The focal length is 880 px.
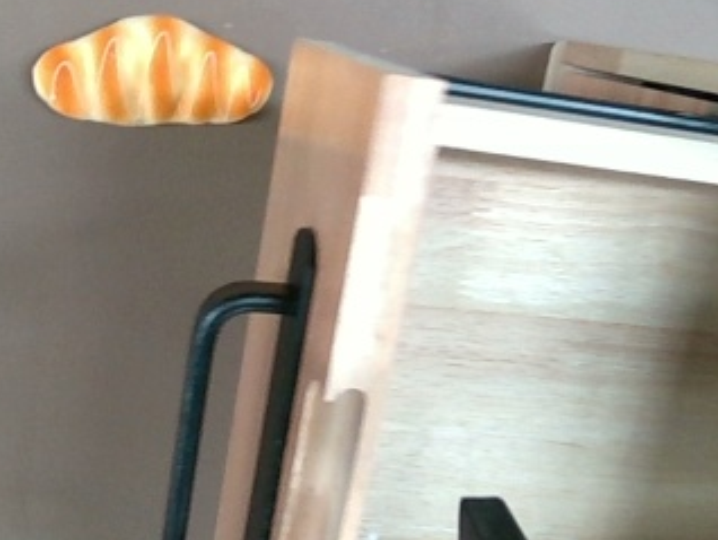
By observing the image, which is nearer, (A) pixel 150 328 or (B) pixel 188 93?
(B) pixel 188 93

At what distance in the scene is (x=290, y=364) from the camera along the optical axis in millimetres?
273

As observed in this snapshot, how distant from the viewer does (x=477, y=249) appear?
0.354m

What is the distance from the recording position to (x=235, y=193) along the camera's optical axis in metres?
0.537

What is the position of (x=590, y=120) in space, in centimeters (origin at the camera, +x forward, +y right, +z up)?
(28.3, 7.2, 4.8)

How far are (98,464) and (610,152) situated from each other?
41.4 centimetres

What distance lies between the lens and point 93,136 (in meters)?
0.505

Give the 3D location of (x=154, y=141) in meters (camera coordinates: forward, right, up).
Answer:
(0.515, -0.123, 0.078)

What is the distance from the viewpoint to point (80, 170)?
1.670 feet

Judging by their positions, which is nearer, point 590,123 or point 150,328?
point 590,123

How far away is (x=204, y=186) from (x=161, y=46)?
97mm

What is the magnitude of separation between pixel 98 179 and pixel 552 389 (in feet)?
0.951

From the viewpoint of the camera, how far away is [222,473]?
1.952 feet

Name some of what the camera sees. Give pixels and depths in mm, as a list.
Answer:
- black bar handle [179, 511]: 296 mm

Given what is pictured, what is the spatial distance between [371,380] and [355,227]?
0.044 meters

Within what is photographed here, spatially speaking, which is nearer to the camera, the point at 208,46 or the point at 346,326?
the point at 346,326

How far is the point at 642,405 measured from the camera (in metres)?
0.396

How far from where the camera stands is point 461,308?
1.185 feet
